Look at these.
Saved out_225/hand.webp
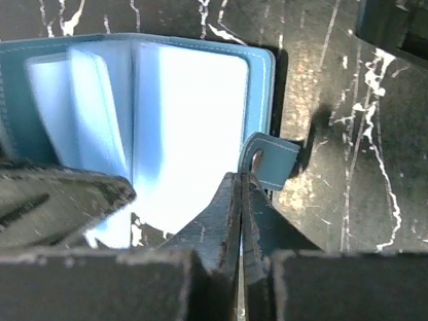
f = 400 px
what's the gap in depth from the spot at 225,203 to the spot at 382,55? 0.040 meters
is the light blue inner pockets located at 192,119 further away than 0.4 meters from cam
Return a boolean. false
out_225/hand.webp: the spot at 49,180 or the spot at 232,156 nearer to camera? the spot at 49,180
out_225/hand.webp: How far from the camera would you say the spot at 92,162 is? 0.195 meters
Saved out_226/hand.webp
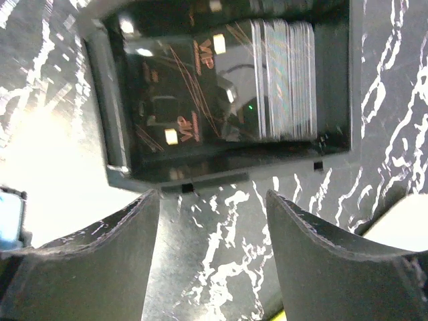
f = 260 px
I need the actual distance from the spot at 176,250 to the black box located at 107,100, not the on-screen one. 0.151 meters
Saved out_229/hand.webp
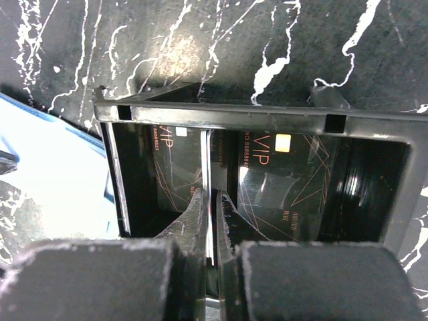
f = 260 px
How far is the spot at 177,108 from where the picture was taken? 0.100 meters
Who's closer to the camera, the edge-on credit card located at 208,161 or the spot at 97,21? the edge-on credit card located at 208,161
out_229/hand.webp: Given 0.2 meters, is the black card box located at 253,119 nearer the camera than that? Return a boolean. true
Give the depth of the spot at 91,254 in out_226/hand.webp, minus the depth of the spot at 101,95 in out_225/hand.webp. -0.107 meters
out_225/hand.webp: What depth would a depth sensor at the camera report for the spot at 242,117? 0.186 meters
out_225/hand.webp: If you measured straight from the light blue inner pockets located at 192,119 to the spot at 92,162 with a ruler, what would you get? 0.051 meters
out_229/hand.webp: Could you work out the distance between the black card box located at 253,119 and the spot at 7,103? 0.234 meters
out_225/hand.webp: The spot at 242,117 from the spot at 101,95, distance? 0.063 meters
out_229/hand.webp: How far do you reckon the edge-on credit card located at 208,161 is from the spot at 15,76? 0.209 meters
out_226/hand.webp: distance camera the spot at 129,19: 0.170 meters
